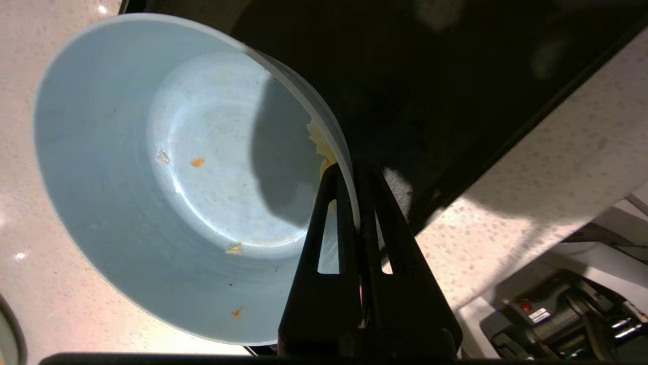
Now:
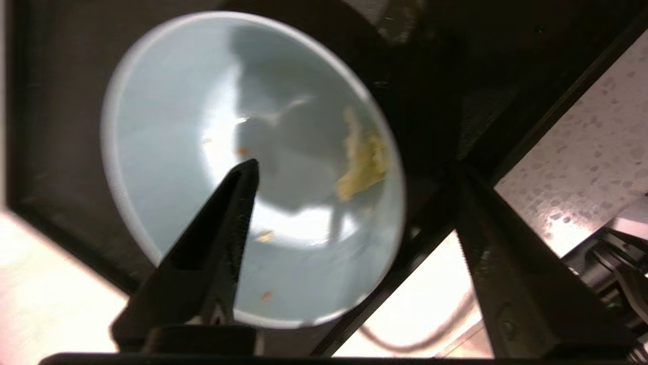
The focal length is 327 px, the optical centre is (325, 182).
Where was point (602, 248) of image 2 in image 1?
[575, 295]
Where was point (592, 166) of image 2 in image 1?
[533, 213]
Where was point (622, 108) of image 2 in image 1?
[554, 177]
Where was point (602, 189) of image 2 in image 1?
[539, 231]
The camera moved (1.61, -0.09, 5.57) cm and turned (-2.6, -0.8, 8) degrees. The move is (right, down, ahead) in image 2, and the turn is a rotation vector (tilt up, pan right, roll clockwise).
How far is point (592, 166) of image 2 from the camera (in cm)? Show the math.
Match in image 1: (533, 213)
Lens distortion: small
With the camera's turn undone = (533, 213) rotated by (2.6, 0.8, -8) degrees = (540, 169)
Shift in x = 540 − 592 = -52 px
Pixels from centre = 540 − 325 = 215 px
Depth = (focal length × move right − pixels from centre × move ahead) ÷ shift = (327 × 1.61 − 215 × 5.57) ÷ (-52) = (526.47 − 1197.55) ÷ (-52) = -671.08 ÷ (-52) = 12.9 cm
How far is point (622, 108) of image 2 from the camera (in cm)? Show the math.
Match in image 1: (554, 177)
Lens distortion: small
With the camera's turn undone = (554, 177) rotated by (2.6, 0.8, -8) degrees = (558, 129)
Shift in x = 558 − 622 = -64 px
Pixels from centre = 558 − 325 = 233 px
Depth = (focal length × move right − pixels from centre × move ahead) ÷ shift = (327 × 1.61 − 233 × 5.57) ÷ (-64) = (526.47 − 1297.81) ÷ (-64) = -771.34 ÷ (-64) = 12.1 cm
